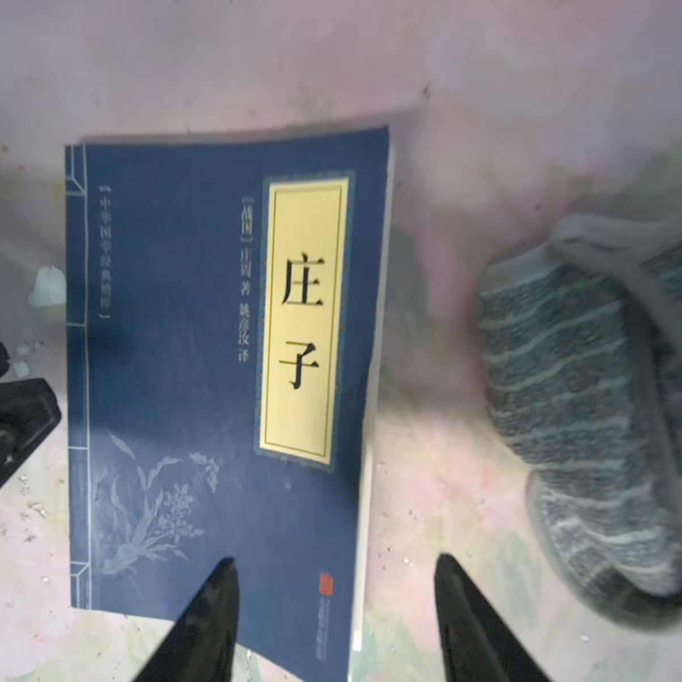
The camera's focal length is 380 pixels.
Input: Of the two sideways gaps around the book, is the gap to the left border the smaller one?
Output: Yes
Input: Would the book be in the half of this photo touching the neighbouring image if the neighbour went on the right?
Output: No
